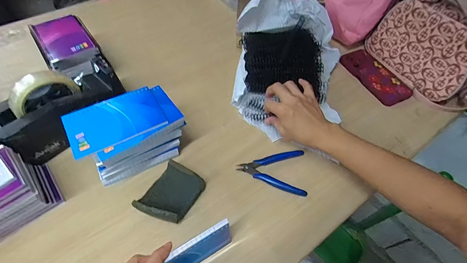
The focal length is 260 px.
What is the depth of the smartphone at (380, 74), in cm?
59.8
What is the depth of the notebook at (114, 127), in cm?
37.9
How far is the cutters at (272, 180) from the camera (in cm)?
45.0
